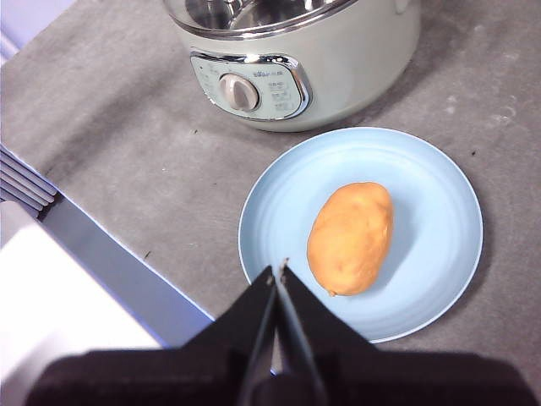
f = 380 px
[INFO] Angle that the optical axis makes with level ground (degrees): 56
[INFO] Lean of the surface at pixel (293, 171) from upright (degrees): 60
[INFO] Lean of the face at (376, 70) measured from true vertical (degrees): 3
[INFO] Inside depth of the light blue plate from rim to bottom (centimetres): 1.8
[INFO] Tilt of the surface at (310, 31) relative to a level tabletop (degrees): 80
